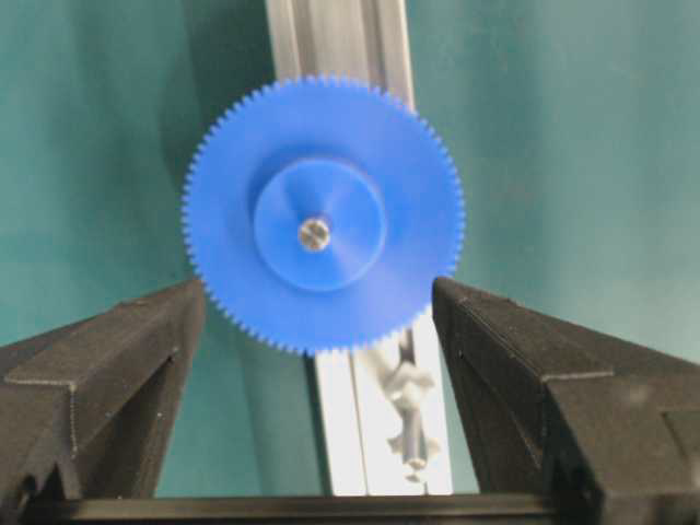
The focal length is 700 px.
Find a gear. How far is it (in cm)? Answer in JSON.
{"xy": [325, 213], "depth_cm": 29.9}
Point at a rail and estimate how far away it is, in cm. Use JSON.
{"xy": [340, 45], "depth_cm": 31.8}
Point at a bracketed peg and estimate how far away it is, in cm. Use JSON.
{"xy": [410, 420], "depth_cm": 34.8}
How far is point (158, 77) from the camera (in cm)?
35.1
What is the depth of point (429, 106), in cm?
34.5
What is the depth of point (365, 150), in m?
0.303
